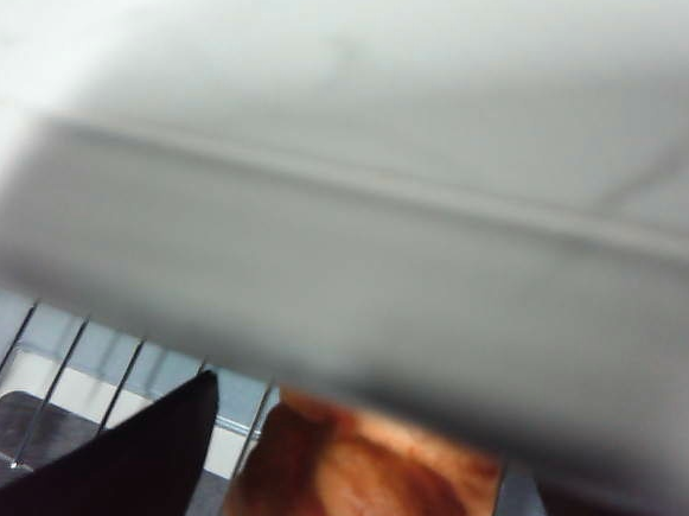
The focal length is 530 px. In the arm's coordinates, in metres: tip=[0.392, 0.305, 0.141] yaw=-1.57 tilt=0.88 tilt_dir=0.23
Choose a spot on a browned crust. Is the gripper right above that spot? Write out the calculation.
Browned crust: pixel (356, 481)
Spot straight below the gripper: (386, 403)
Error right in the picture ≈ 0.002 m
Error up in the picture ≈ -0.022 m
Picture right, in the arm's axes = (cos(yaw), sin(yaw)) = (cos(-1.57), sin(-1.57)) = (0.001, -1.000)
Picture up, in the arm's axes = (-sin(yaw), cos(yaw)) = (1.000, 0.001)
Move = error right · picture right + error up · picture up = 0.002 · (0.001, -1.000) + (-0.022) · (1.000, 0.001) = (-0.022, -0.002) m
Goal = tip + move = (0.392, 0.305) + (-0.022, -0.002) = (0.370, 0.303) m
Distance to move = √((-0.022)² + (-0.002)²) = 0.022 m
Lined up (within 0.02 m)? 0.022 ≥ 0.02, so no
